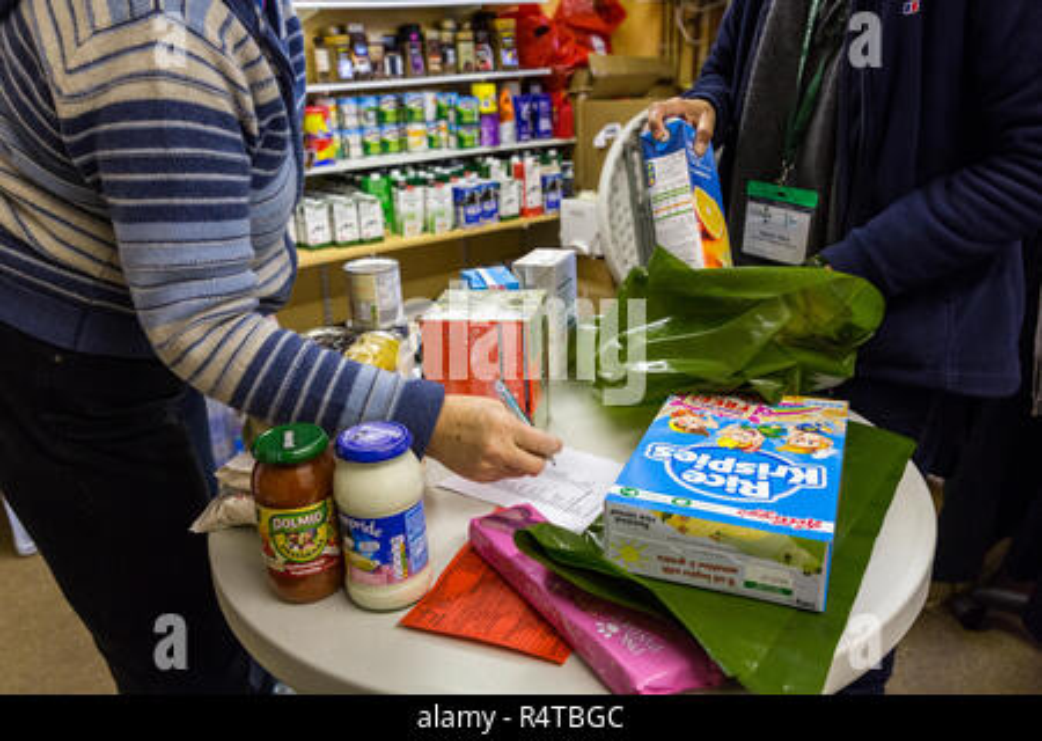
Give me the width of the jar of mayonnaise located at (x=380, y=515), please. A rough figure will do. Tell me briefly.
The jar of mayonnaise located at (x=380, y=515) measures 73 mm across.
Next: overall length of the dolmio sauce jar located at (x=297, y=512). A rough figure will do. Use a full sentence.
The estimated length of the dolmio sauce jar located at (x=297, y=512) is 161 mm.
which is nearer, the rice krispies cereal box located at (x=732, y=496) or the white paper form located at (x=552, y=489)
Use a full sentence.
Of the white paper form located at (x=552, y=489) and the rice krispies cereal box located at (x=732, y=496), the one nearer the lens is the rice krispies cereal box.
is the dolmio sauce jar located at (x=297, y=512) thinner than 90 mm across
yes
